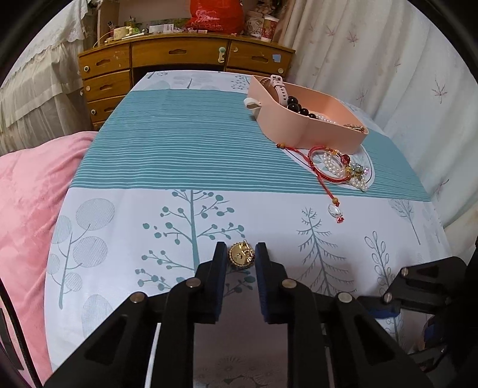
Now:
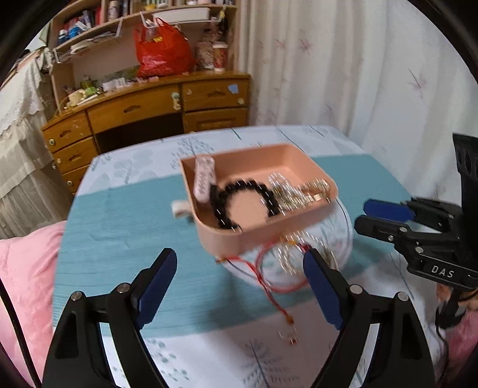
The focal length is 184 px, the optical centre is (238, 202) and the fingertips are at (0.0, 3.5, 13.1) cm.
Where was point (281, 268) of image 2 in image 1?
[326, 167]
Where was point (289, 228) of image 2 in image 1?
[332, 143]
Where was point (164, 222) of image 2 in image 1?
[227, 114]
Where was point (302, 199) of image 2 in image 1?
[345, 126]
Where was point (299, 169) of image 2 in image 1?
[337, 117]
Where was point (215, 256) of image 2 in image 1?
[276, 142]
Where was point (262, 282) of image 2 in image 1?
[314, 168]
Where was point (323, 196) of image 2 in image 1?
[359, 130]
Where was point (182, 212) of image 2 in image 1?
[254, 104]
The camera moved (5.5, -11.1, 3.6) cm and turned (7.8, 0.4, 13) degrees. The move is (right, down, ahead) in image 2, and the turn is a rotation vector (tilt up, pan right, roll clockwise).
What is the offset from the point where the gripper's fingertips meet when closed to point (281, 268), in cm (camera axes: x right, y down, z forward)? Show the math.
Match in image 1: (326, 167)
Lens distortion: too large to triangulate
Depth by eye ≈ 18.4 cm
Right of the camera ≈ 4.6 cm
Down from the camera ≈ 7.0 cm
Offset = (right, down, depth) − fingertips = (4.6, 7.0, 18.4) − (0.0, 3.5, 13.1) = (4.6, 3.5, 5.3) cm
Is that point where the fingertips would close? no
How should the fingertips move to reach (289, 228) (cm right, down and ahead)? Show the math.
Match in image 1: (332, 143)
Lens distortion: too large to triangulate
Depth by eye ≈ 19.4 cm
Right of the camera ≈ 5.6 cm
Down from the camera ≈ 2.8 cm
Offset = (right, down, depth) − fingertips = (5.6, 2.8, 19.4) − (0.0, 3.5, 13.1) = (5.6, -0.7, 6.3) cm
Is that point where the fingertips would close? no
